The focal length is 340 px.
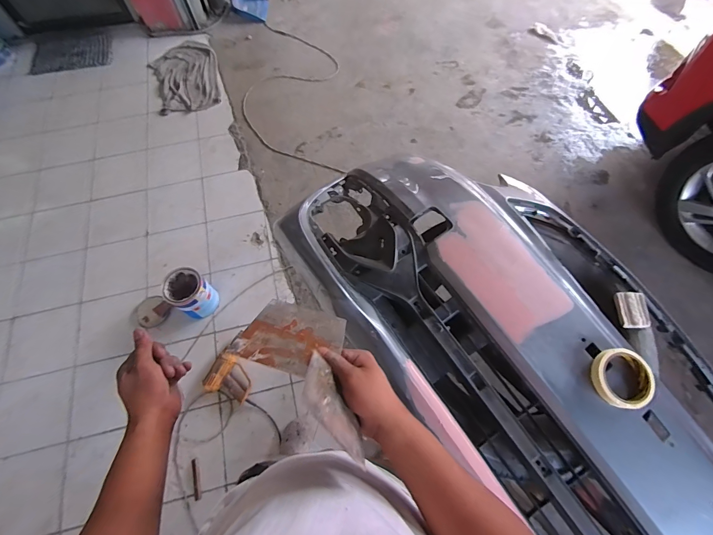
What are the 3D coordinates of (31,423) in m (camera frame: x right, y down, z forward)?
(-1.424, 0.684, 1.499)

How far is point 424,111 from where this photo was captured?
2.207m

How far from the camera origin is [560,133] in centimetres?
211.6

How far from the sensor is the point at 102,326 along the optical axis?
1.688 metres

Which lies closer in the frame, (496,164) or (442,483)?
(442,483)

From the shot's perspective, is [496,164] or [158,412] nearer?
[158,412]

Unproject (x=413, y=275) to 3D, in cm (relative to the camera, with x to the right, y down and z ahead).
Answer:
(11.4, 1.5, 68.7)

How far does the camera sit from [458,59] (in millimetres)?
2430

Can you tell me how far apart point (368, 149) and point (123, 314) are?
160.7cm

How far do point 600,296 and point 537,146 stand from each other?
1666mm

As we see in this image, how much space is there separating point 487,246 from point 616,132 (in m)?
2.170

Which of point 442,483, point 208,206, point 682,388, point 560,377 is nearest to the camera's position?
point 442,483

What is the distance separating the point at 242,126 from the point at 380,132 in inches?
34.79

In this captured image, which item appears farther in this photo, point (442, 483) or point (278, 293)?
point (278, 293)

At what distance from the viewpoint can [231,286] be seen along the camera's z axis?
169.3 centimetres

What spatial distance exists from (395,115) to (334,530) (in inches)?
89.50

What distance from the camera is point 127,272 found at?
1.732 metres

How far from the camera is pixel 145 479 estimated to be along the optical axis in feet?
1.356

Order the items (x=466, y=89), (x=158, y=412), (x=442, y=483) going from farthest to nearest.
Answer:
1. (x=466, y=89)
2. (x=158, y=412)
3. (x=442, y=483)

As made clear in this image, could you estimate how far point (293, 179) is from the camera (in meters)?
1.993

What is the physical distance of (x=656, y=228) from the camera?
1828 millimetres

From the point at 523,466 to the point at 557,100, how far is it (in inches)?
94.93

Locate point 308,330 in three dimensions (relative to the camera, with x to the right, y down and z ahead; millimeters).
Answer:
(-65, 87, 468)
